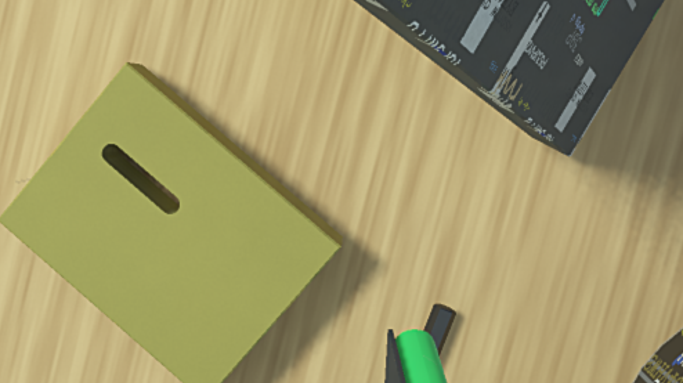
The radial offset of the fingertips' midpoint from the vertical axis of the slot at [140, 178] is 1.0 inches.
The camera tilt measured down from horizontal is 84°.
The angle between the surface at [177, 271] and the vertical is 90°.
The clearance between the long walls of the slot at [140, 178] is 0.2 inches.
